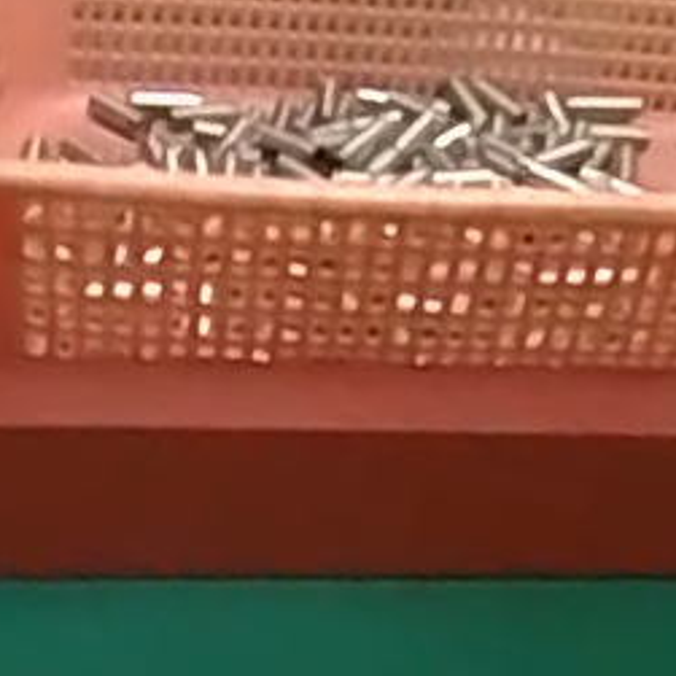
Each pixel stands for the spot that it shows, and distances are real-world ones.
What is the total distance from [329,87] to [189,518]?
23.1 centimetres

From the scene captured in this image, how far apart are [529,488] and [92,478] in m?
0.087

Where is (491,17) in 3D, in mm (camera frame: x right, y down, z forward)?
(50, -103, 531)

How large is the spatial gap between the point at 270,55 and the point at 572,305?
195 millimetres

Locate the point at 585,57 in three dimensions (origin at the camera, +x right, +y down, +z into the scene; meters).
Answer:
(0.081, -0.092, 0.537)

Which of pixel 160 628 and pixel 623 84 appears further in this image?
pixel 623 84

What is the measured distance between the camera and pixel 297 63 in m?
0.529

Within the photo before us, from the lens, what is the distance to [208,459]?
32.3cm

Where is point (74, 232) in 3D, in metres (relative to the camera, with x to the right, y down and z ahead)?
(-0.055, -0.022, 0.343)

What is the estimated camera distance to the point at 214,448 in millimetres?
322

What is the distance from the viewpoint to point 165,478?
1.065 feet

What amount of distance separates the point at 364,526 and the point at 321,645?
0.113 feet

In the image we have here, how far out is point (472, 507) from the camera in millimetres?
333

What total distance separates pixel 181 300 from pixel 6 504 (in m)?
0.060

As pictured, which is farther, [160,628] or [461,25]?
[461,25]

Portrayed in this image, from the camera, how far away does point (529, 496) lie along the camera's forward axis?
33.3cm

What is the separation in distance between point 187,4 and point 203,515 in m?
0.235

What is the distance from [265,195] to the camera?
328mm

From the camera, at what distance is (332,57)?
52.8 cm

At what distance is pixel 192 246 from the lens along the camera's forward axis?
343mm
